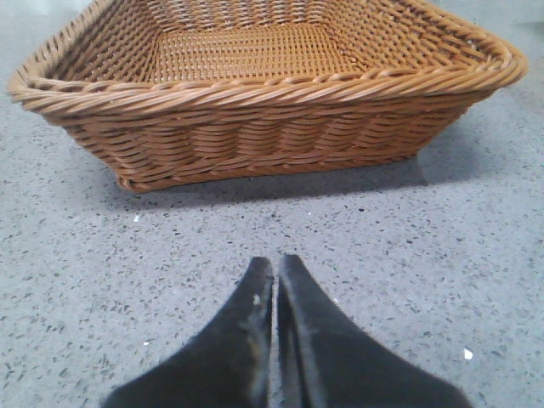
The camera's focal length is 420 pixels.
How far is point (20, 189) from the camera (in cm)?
23.5
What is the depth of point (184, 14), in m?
0.45
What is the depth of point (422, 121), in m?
0.21
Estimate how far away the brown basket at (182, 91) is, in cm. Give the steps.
Real span: about 21.1 cm
Opposite edges: (12, 95), (489, 95)
Apparent span = 489 - 12 = 477 px
Depth = focal length * real span / apparent span = 420 * 21.1 / 477 = 18.6 cm
